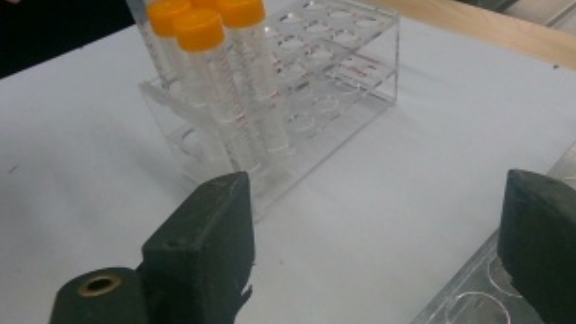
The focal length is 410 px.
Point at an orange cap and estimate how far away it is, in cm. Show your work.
Position in the image: (241, 8)
Opposite edges: (221, 13), (263, 2)
Size in pixels = √((263 - 221)² + (13 - 2)²) = 43 px
Actual size ≈ 2.0 cm
Distance from the camera = focal length × actual size / size in pixels = 410 × 2.0 / 43 = 19.1 cm
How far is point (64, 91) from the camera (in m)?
0.375
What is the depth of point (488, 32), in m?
0.431
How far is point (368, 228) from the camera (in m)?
0.249
